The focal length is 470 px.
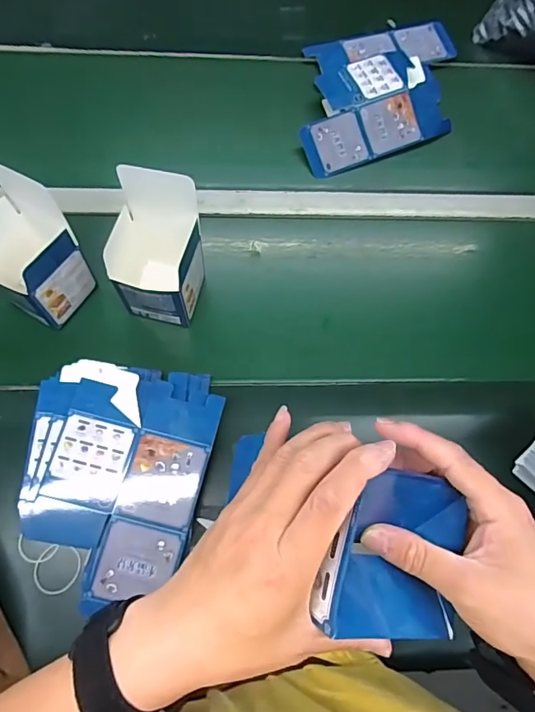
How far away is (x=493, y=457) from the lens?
0.571 meters

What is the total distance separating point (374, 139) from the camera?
0.688m

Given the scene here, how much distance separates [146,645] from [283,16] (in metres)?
0.896

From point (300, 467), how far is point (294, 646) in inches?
3.28

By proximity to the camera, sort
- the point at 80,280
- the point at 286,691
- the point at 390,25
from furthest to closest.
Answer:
the point at 390,25 > the point at 80,280 > the point at 286,691

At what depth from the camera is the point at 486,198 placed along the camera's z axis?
0.717 m

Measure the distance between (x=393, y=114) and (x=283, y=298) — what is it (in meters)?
0.320

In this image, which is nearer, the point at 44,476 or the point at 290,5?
the point at 44,476

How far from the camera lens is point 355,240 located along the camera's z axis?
2.145 ft

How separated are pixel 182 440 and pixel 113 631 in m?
0.278

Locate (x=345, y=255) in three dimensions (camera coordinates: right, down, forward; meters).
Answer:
(0.108, -0.140, 0.651)

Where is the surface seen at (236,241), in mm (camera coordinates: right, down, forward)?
(-42, -158, 647)

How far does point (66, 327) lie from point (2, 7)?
544 millimetres

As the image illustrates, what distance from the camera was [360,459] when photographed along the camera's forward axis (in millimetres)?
216

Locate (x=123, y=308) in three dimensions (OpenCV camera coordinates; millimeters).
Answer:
(-184, -60, 598)

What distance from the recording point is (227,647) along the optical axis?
20.8cm

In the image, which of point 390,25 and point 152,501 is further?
point 390,25

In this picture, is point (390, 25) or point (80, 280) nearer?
point (80, 280)

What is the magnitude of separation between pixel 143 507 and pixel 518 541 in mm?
363

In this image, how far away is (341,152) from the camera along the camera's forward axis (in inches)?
26.83

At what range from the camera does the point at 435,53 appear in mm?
734

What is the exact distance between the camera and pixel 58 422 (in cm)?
50.3

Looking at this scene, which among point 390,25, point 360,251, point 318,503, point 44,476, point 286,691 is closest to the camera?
point 318,503
